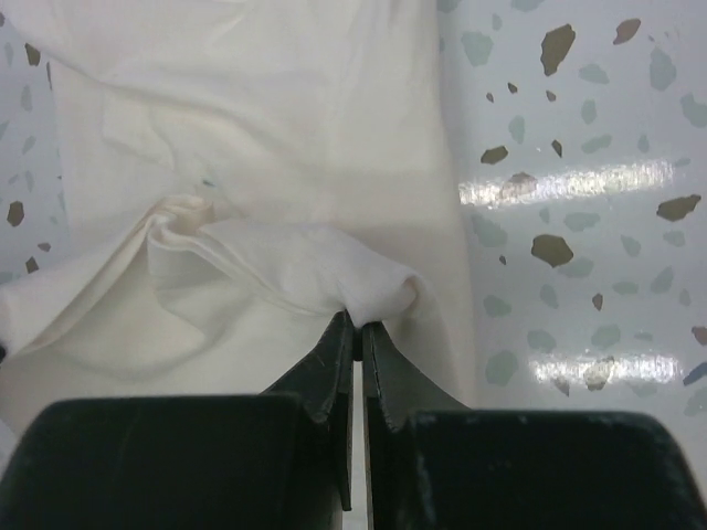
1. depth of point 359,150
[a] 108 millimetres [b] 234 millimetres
[b] 234 millimetres
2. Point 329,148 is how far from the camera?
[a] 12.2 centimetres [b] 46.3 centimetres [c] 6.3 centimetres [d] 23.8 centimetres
[d] 23.8 centimetres
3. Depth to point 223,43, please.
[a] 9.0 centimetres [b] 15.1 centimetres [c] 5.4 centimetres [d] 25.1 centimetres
[d] 25.1 centimetres
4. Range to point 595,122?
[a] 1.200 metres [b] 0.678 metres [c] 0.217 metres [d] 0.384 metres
[c] 0.217 metres
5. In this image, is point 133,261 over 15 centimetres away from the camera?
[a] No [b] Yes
[b] Yes
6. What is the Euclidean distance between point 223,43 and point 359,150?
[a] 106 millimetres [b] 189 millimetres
[a] 106 millimetres
